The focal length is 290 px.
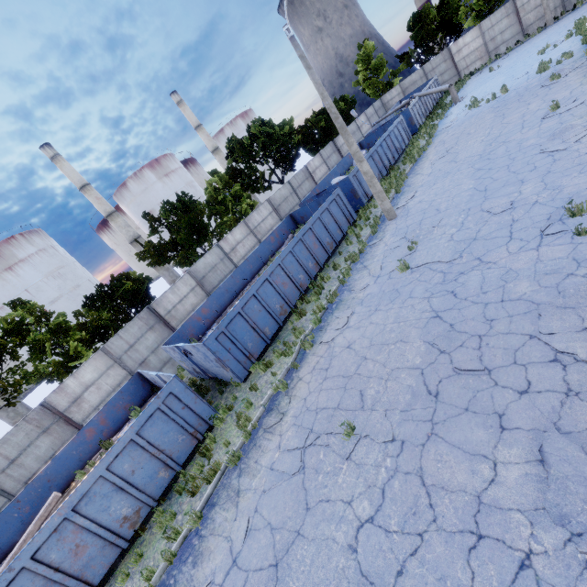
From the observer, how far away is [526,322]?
5.97 meters

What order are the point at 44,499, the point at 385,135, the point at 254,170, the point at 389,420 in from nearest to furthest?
the point at 389,420, the point at 44,499, the point at 385,135, the point at 254,170

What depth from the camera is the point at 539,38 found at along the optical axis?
25219 mm

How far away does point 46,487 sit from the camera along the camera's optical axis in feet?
32.8

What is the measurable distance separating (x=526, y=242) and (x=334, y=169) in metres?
18.7

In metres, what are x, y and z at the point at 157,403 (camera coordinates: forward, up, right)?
(8.73, -3.26, -4.05)

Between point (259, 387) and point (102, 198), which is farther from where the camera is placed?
point (102, 198)

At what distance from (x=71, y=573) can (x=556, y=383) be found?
36.5 ft

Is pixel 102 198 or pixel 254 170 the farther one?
pixel 102 198

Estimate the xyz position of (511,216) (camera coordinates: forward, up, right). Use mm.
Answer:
(8898, 2322, 6604)

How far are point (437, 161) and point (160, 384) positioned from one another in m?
18.4

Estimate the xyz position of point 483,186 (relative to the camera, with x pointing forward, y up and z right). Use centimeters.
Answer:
(1137, 414, 737)

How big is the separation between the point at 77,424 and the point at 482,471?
15.2 m

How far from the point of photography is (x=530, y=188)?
9.41m

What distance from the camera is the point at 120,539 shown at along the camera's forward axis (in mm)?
7652

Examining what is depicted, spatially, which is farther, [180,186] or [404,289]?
[180,186]

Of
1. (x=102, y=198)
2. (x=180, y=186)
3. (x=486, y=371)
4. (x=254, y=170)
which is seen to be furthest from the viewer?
(x=180, y=186)

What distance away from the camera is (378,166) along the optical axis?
2002 centimetres

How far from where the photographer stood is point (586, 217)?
7.08m

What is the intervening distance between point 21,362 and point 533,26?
1895 inches

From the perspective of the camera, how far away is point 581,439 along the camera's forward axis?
162 inches

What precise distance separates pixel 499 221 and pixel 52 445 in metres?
18.7

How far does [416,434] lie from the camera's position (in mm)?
5586
